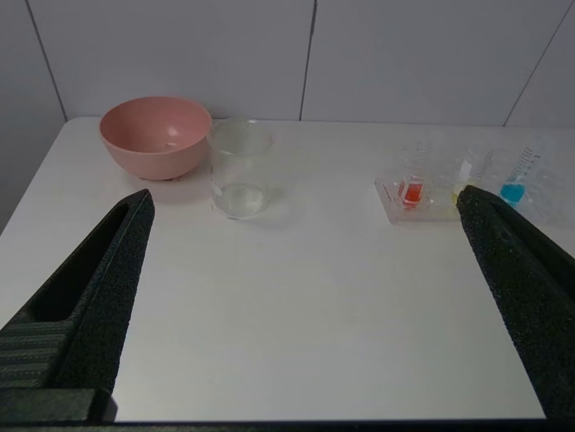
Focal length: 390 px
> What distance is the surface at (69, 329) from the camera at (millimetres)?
70 mm
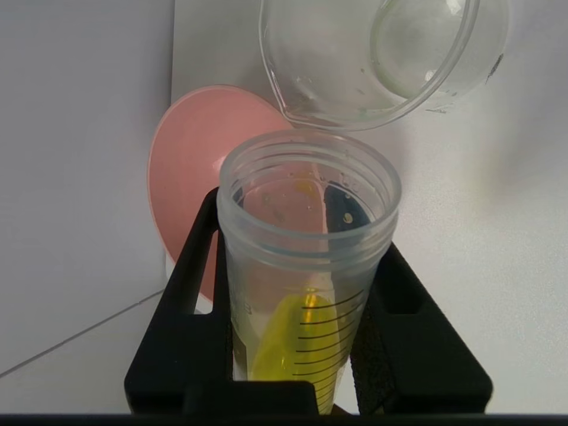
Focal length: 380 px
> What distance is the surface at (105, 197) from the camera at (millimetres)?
325 mm
